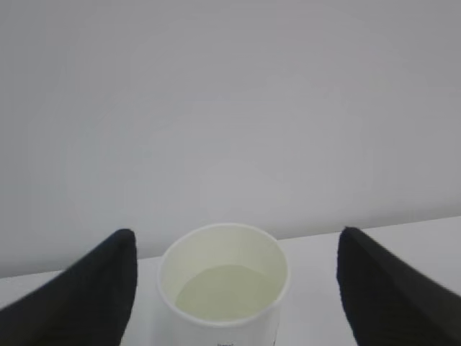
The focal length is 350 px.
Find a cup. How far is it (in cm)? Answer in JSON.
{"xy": [215, 251], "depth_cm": 26.7}
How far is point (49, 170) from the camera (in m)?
0.358
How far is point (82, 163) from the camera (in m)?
0.360
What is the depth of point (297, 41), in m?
0.335
